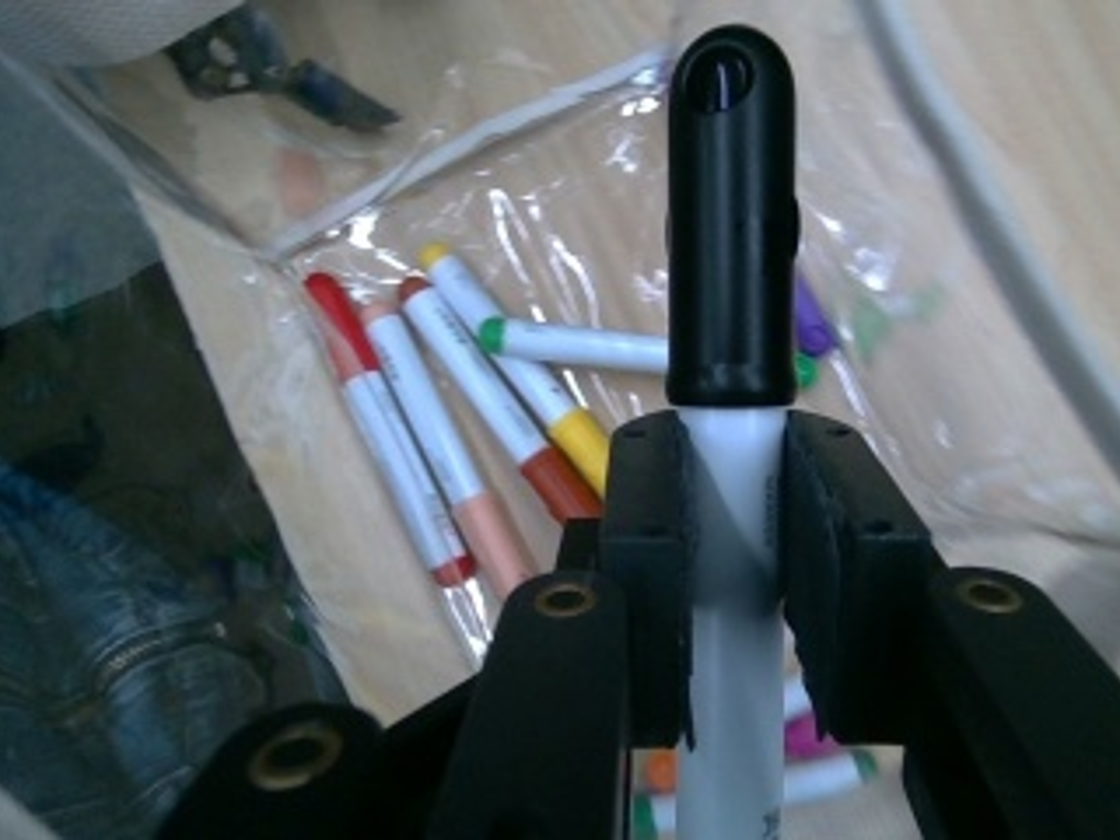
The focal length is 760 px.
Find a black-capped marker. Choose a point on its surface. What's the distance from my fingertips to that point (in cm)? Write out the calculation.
Where the fingertips would meet: pixel (723, 464), depth ≈ 11.2 cm
Black-capped marker: pixel (729, 260), depth ≈ 10.2 cm
Ahead = object depth − fingertip depth = 10.2 − 11.2 = -1.0 cm
Right of the fingertips ≈ 0.0 cm
Down from the fingertips ≈ -2.8 cm
Total distance = √(ahead² + right² + down²) = √((-1.0)² + 0.0² + (-2.8)²) = 3.0 cm
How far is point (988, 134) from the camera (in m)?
0.340
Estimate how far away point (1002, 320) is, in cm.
33.1
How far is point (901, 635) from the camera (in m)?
0.077
